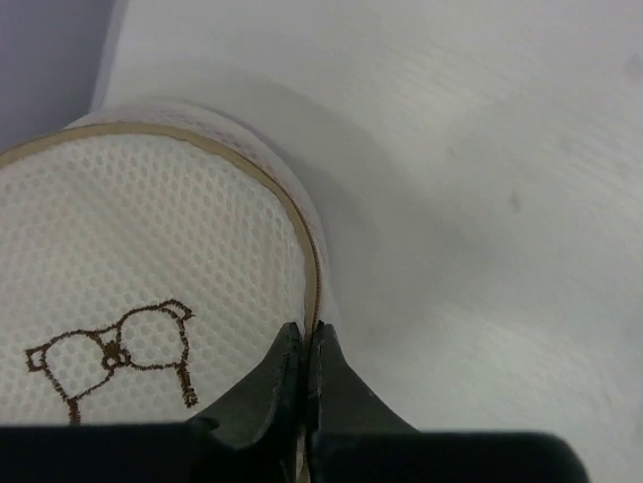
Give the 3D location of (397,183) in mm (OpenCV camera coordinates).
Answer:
(35, -27, 203)

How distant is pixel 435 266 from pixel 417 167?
0.153 feet

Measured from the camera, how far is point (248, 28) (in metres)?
0.212

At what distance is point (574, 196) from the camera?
7.04 inches

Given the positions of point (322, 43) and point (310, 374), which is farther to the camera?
point (322, 43)

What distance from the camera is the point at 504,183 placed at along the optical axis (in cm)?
18.7

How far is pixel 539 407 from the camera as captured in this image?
202 mm

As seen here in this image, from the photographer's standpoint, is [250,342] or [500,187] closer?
[250,342]

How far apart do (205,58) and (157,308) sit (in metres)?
0.129

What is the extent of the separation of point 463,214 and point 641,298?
3.22 inches

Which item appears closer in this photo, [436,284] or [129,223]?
[129,223]

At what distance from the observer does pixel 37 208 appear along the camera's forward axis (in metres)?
0.172

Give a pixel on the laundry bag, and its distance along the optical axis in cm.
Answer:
(131, 240), 16.9 cm

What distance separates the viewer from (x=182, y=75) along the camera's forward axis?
0.229m

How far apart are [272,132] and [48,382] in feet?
0.463

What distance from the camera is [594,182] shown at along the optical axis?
0.175 m

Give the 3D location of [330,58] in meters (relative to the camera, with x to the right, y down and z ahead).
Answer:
(0.004, -0.083, 0.202)

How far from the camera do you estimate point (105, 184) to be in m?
0.171
